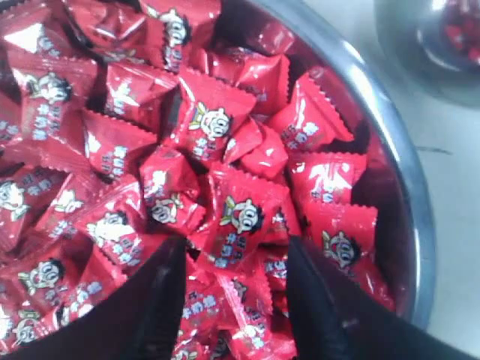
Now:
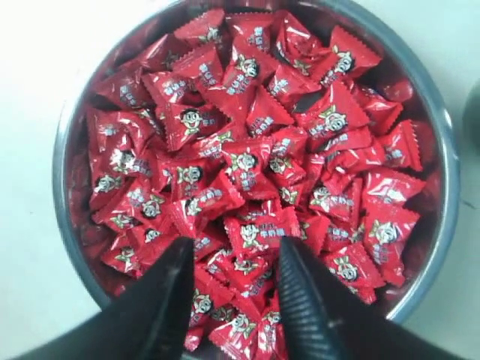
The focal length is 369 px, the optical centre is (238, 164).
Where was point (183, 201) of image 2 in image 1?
[54, 314]
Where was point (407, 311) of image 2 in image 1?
hidden
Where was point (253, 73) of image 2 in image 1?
[61, 95]
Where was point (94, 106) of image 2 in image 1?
out of view
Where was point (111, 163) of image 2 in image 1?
out of view
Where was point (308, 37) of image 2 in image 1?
[105, 10]
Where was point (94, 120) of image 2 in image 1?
out of view
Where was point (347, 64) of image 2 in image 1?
[180, 28]
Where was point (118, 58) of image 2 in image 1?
out of view
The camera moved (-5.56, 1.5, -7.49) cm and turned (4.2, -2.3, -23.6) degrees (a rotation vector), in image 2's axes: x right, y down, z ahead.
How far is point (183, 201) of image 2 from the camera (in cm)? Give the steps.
In image 1: (54, 314)
Lens distortion: small
Without the rotation = (54, 314) rotated by (-4.2, 2.3, 23.6) degrees = (18, 257)
Parallax in x = 18 - 183 = -165 px
Pixels from centre = 18 - 238 = -220 px
Depth = (focal length * move right - pixels from centre * move ahead) / parallax = (369 * (-5.56) - (-220) * (-7.49)) / (-165) = (-2051.64 - 1647.8) / (-165) = -3699.44 / (-165) = 22.4 cm
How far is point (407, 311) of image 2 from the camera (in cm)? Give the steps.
In image 1: hidden, so can't triangulate
Depth ~ 19.7 cm
